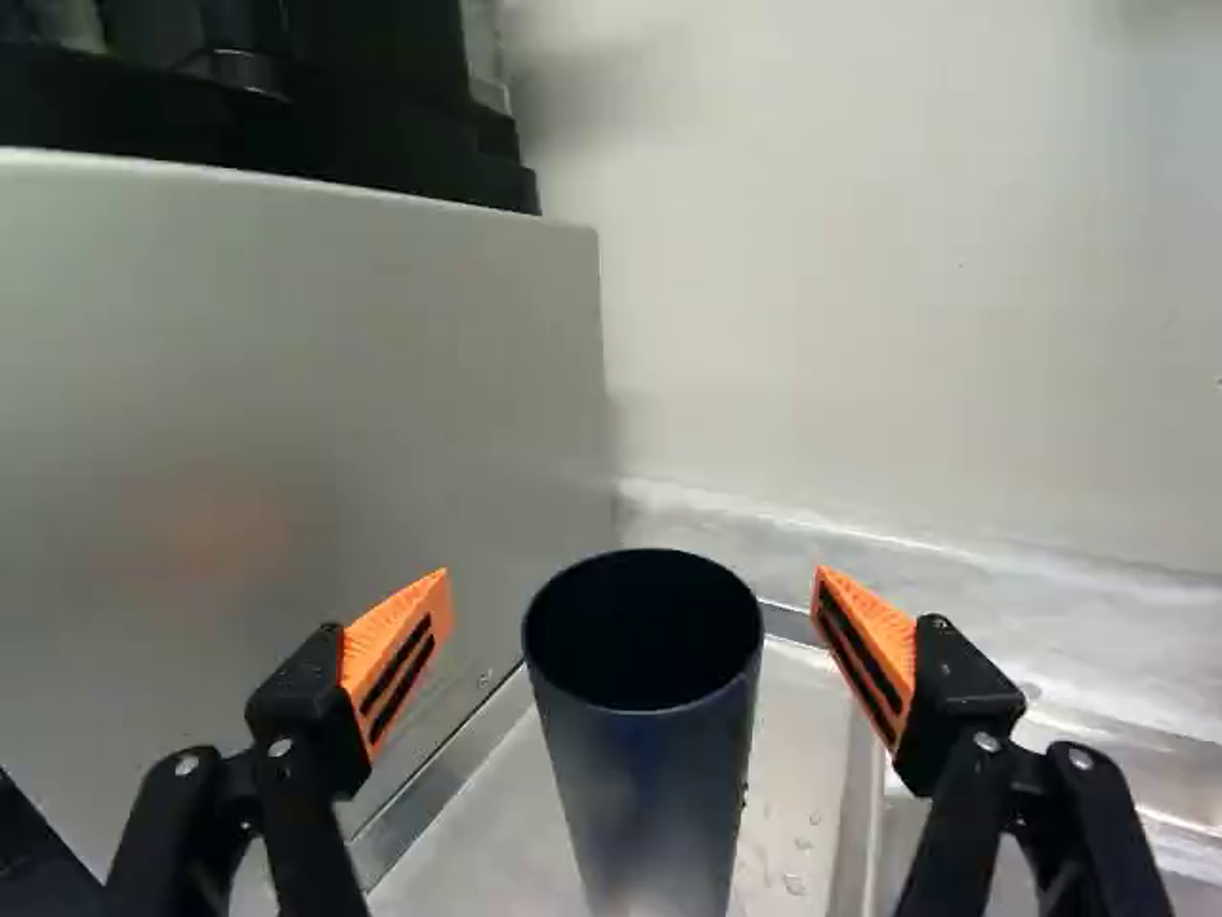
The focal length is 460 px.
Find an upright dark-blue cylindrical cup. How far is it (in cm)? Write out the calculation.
Position in the image: (650, 784)
Opposite edges: (543, 732), (751, 732)
Apparent span = 751 − 543 = 208 px
Actual span ≈ 6.9 cm
Distance = focal length × actual span ÷ apparent span = 460 × 6.9 ÷ 208 = 15.3 cm
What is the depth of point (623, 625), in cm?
21.2
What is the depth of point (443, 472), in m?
0.24
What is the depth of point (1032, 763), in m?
0.10
